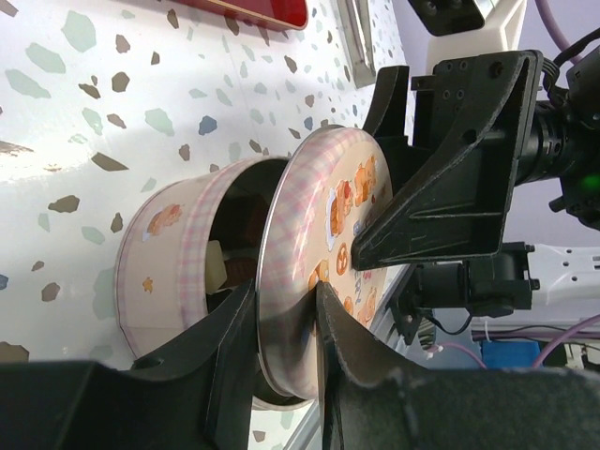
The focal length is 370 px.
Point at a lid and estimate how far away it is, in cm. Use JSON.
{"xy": [334, 187], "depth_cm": 14.5}
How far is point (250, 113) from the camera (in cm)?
28.5
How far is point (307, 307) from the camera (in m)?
0.139
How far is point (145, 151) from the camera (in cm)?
20.5
